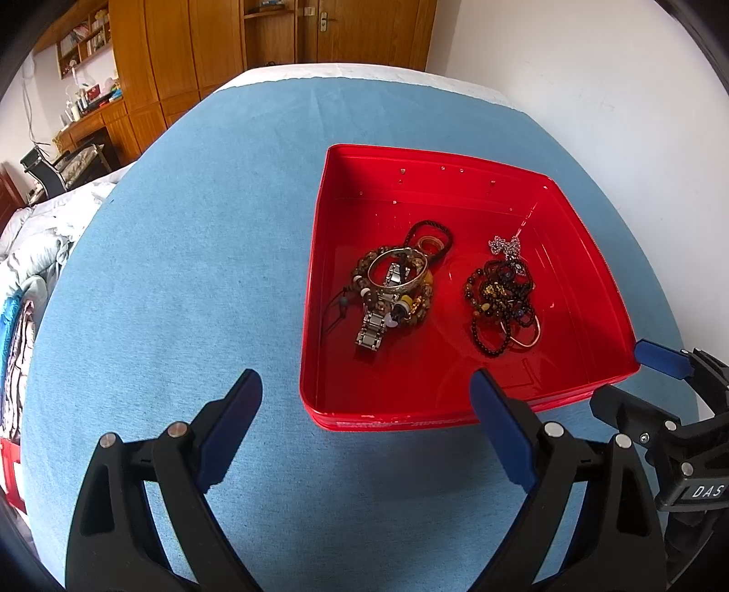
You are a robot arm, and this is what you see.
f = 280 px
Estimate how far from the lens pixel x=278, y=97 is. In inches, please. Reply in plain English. The distance between the lens and pixel x=278, y=97 is 18.3 inches.
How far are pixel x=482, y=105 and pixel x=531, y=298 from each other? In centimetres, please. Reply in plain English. The straight-line distance between pixel x=482, y=105 and pixel x=531, y=298 is 64.8 centimetres.
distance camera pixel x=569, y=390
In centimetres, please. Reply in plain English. The camera sees pixel x=569, y=390 at a depth of 13.6 centimetres.
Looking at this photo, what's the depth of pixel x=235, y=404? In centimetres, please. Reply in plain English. In this image, the depth of pixel x=235, y=404 is roughly 8.4 centimetres.
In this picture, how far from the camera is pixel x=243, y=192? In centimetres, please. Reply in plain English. From where the picture was taken, pixel x=243, y=192 is about 27.8 centimetres away.
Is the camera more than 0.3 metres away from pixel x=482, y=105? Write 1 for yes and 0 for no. 1
